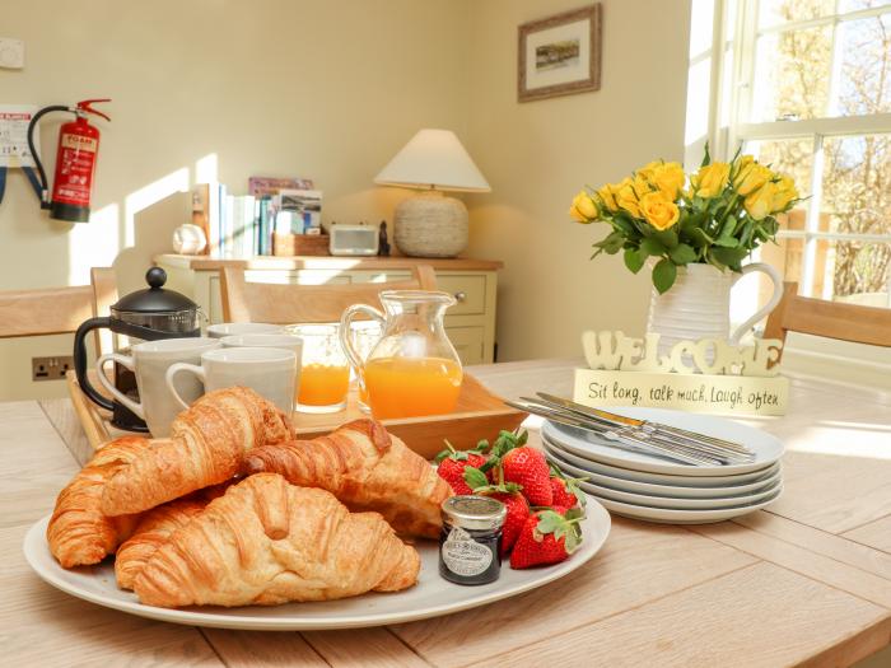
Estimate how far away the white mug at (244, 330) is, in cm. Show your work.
Edge pixels: (206, 332), (282, 327)
Physical span ≈ 10.5 cm
Span in pixels = √((282 - 206)² + (332 - 327)²) = 76 px
Focal length ≈ 770 px
Depth = focal length × physical span / span in pixels = 770 × 10.5 / 76 = 106.4 cm
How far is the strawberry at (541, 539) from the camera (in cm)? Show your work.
Edge pixels: (516, 539), (582, 539)
Physical span ≈ 5.1 cm
Span in pixels = 582 - 516 = 66 px
Depth = focal length × physical span / span in pixels = 770 × 5.1 / 66 = 59.5 cm
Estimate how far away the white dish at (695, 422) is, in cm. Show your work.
Edge pixels: (540, 428), (783, 454)
Physical span ≈ 27.3 cm
Span in pixels = √((783 - 540)² + (454 - 428)²) = 244 px
Depth = focal length × physical span / span in pixels = 770 × 27.3 / 244 = 86.2 cm
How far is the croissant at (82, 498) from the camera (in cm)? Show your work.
Edge pixels: (149, 439), (54, 558)
Physical span ≈ 11.2 cm
Span in pixels = √((149 - 54)² + (558 - 439)²) = 152 px
Depth = focal length × physical span / span in pixels = 770 × 11.2 / 152 = 56.7 cm
